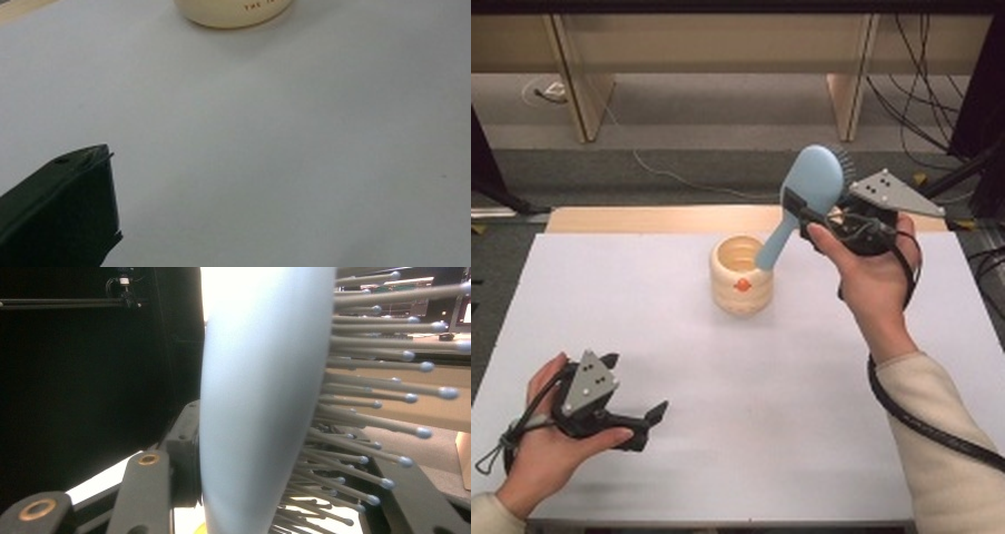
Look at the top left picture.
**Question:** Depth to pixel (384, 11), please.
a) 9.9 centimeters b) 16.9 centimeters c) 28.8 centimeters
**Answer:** c

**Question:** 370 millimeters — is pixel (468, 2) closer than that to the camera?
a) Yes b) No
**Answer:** a

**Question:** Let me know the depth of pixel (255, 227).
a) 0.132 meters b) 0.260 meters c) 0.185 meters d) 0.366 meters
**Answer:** c

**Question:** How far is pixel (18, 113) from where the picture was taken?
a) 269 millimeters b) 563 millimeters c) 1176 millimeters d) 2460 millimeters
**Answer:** a

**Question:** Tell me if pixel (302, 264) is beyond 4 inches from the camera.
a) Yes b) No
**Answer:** a

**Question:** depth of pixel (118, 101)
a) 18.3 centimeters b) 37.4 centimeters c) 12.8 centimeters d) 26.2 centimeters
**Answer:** d

